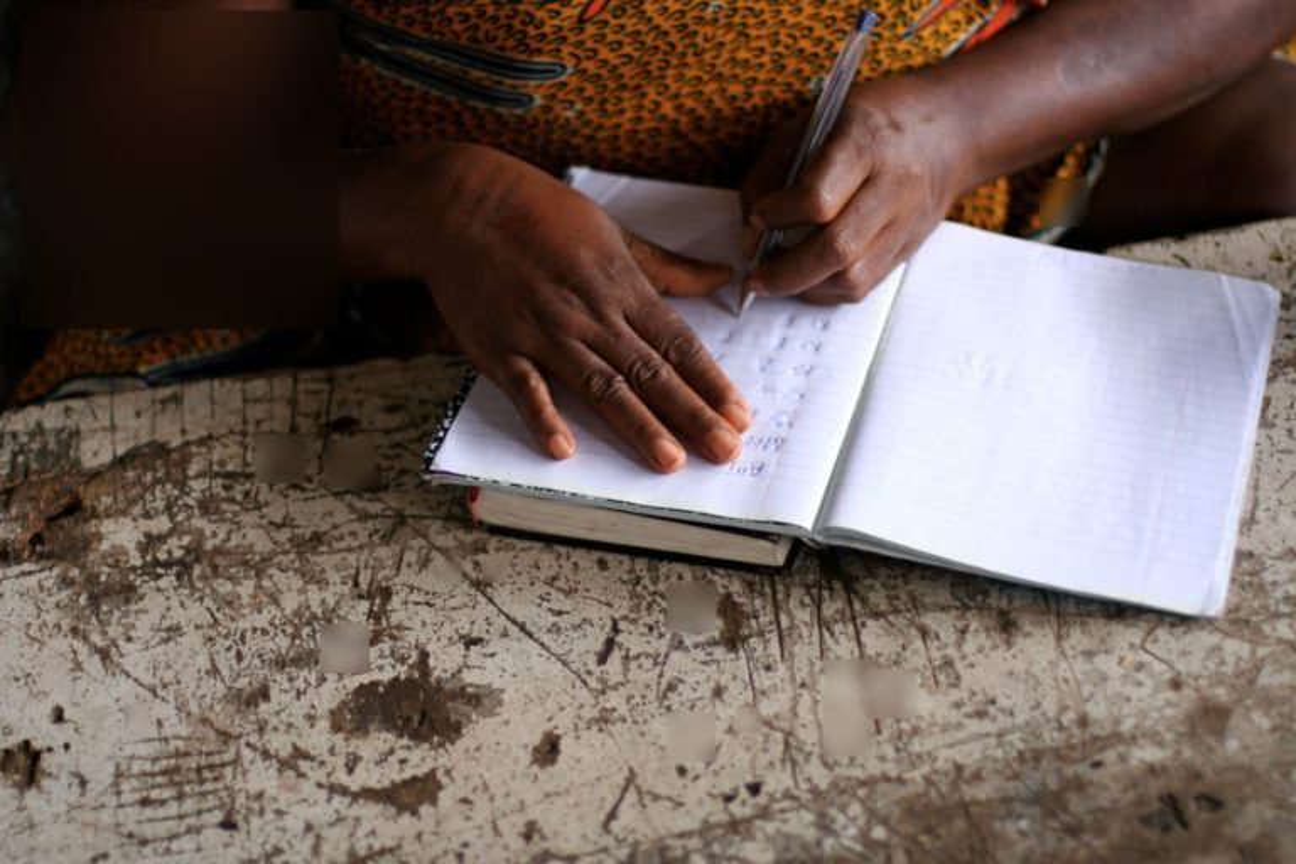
Q1. How much is the width of the ballpoint pen?
A1. 0.3 inches

Q2. Can you estimate how long the open notebook is?
A2. 11.8 inches

Q3. what is distance of the ballpoint pen to the camera
A3. 30.3 inches

Q4. How far is the open notebook from me, looking through this camera?
A4. 28.4 inches

Q5. Please estimate how far the ballpoint pen near (819, 127) lies from the open notebook near (932, 419).
A5. 5.2 inches

